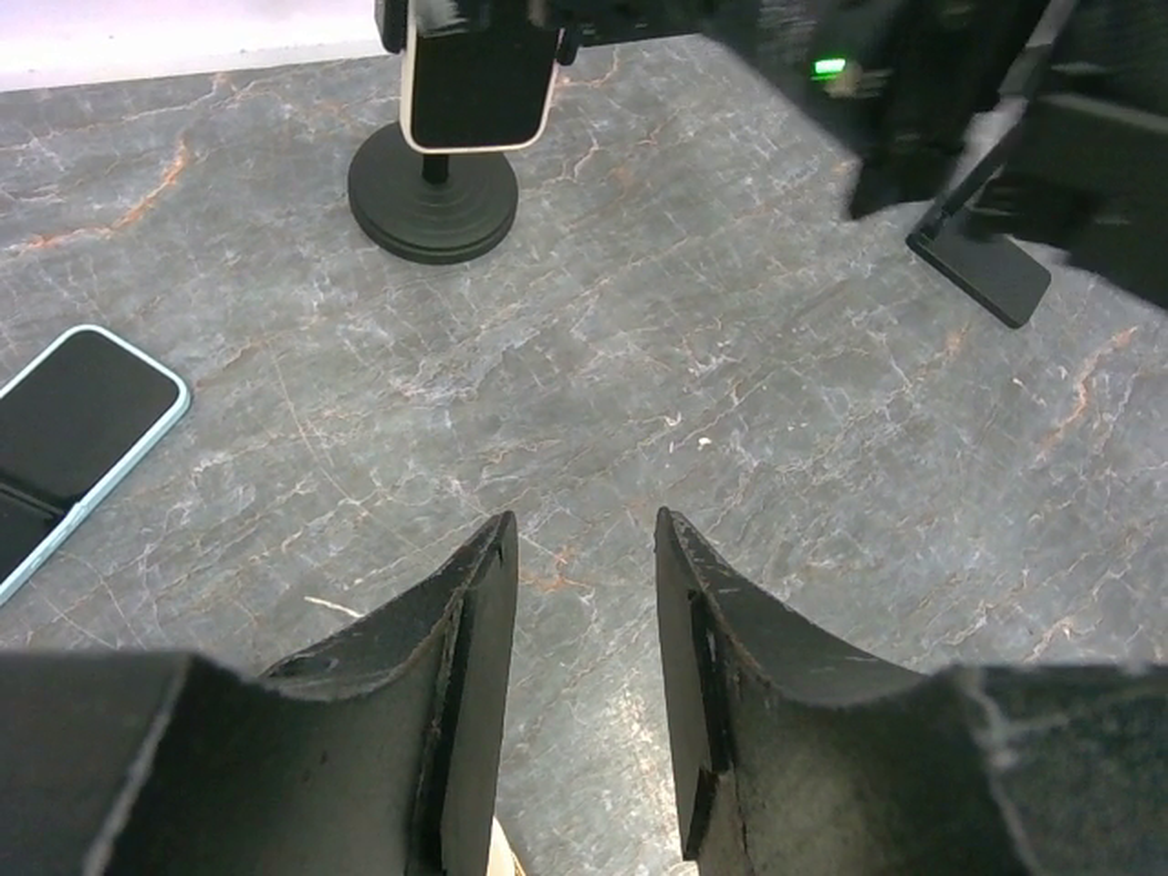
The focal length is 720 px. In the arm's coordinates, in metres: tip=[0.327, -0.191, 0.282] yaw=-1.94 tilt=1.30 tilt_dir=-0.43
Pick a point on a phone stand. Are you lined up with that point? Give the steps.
Phone stand: at (427, 208)
Where the gripper would land if lowered vertically: (492, 667)
Error right in the image ≈ -0.060 m
Error up in the image ≈ 0.281 m
Image right, in the arm's axes = (cos(yaw), sin(yaw)) = (cos(-1.94), sin(-1.94)) = (-0.361, -0.933)
Image up, in the arm's axes = (-sin(yaw), cos(yaw)) = (0.933, -0.361)
Move = error right * image right + error up * image up = -0.060 * (-0.361, -0.933) + 0.281 * (0.933, -0.361) = (0.284, -0.045) m
New position = tip + move = (0.327, -0.191) + (0.284, -0.045) = (0.611, -0.236) m
Distance to move = sqrt(0.284^2 + (-0.045)^2) = 0.288 m
Lined up (within 0.02 m)? 0.288 >= 0.02, so no
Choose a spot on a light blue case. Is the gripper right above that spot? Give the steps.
Light blue case: at (83, 510)
Where the gripper would land if lowered vertically: (492, 667)
Error right in the image ≈ -0.216 m
Error up in the image ≈ 0.072 m
Image right, in the arm's axes = (cos(yaw), sin(yaw)) = (cos(-1.94), sin(-1.94)) = (-0.361, -0.933)
Image up, in the arm's axes = (-sin(yaw), cos(yaw)) = (0.933, -0.361)
Move = error right * image right + error up * image up = -0.216 * (-0.361, -0.933) + 0.072 * (0.933, -0.361) = (0.145, 0.176) m
New position = tip + move = (0.327, -0.191) + (0.145, 0.176) = (0.472, -0.015) m
Distance to move = sqrt(0.145^2 + 0.176^2) = 0.228 m
Lined up (within 0.02 m)? 0.228 >= 0.02, so no
